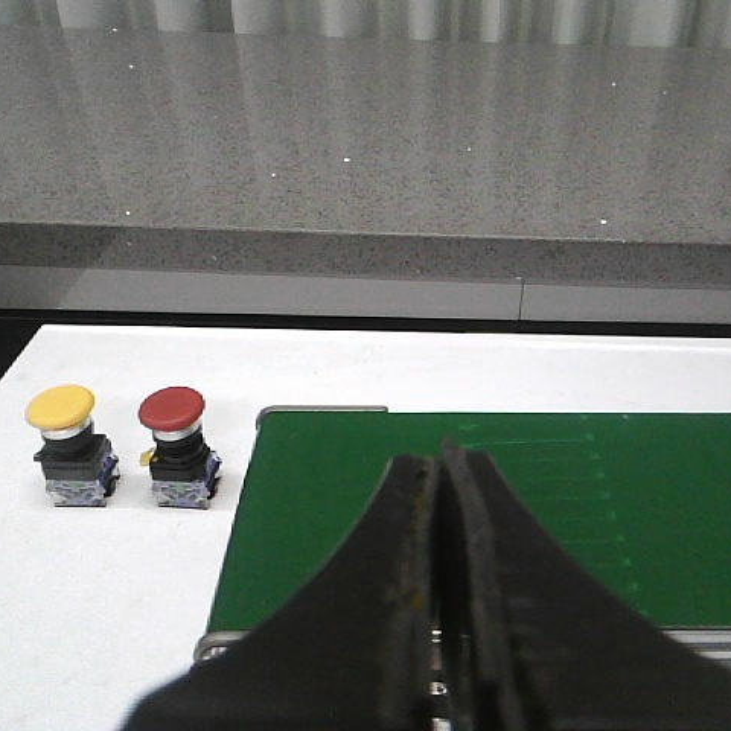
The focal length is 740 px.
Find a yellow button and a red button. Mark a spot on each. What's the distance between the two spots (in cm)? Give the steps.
Yellow button: pixel (60, 407), depth ≈ 45.1 cm
Red button: pixel (175, 407), depth ≈ 45.5 cm
Difference across the image ≈ 6.7 cm
Depth difference = 45.5 - 45.1 = 0.4 cm
Total distance = sqrt(difference across the image^2 + depth difference^2) = sqrt(6.7^2 + 0.4^2) = 6.7 cm
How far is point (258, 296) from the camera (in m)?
0.643
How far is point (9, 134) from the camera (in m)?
0.765
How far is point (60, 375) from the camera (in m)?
0.597
